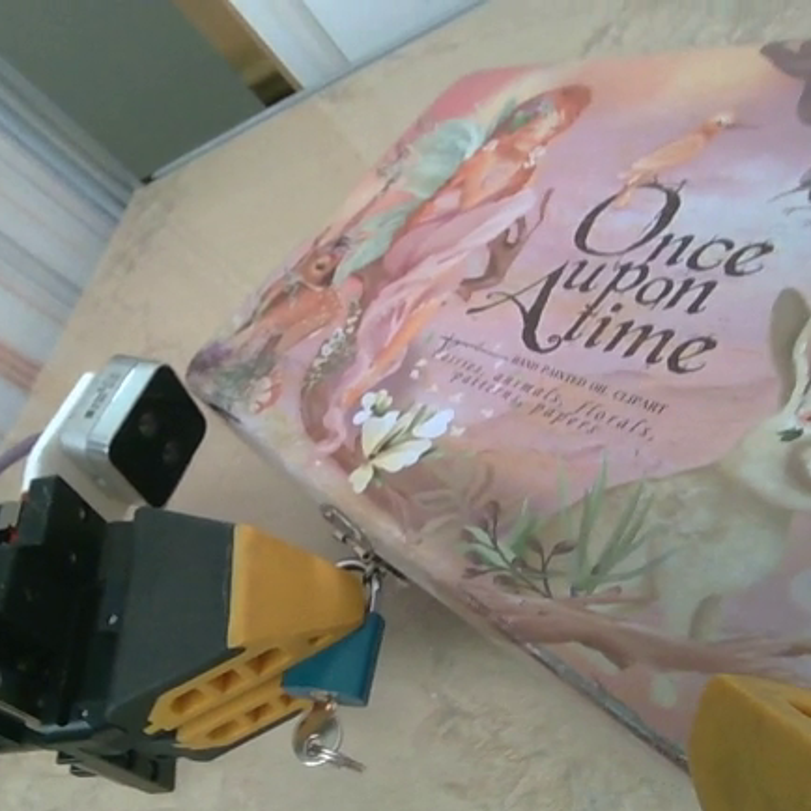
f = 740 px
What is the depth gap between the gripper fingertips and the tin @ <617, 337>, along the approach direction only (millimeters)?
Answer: 104 millimeters
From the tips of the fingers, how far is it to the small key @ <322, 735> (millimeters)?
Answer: 122 millimeters
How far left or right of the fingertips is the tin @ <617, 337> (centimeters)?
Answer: right by 7.2 centimeters
